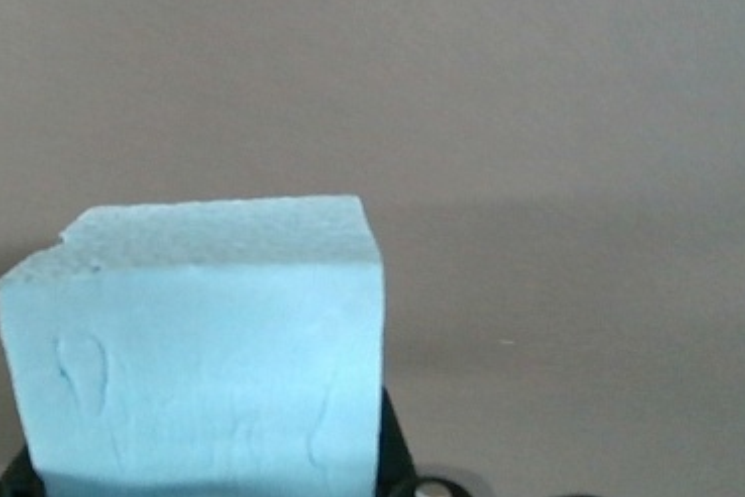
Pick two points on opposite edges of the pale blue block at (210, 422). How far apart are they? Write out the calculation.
Real span ≈ 5.6 cm
Endpoints: (24, 430), (379, 416)
Apparent span = √((379 - 24)² + (430 - 416)²) = 355 px
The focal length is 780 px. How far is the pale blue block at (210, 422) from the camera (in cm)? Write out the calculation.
Distance from the camera = focal length · real span / apparent span = 780 · 5.6 / 355 = 12.3 cm
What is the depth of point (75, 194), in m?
0.292
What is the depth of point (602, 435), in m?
0.304
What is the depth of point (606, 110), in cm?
28.7
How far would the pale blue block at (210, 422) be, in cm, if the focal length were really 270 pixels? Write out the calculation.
Distance from the camera = focal length · real span / apparent span = 270 · 5.6 / 355 = 4.3 cm
